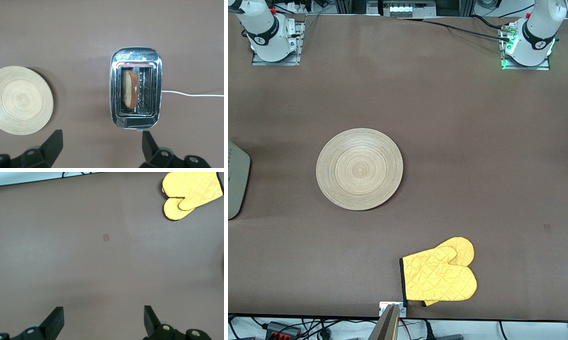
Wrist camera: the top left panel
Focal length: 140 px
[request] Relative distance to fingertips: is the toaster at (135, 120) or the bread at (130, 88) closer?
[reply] bread
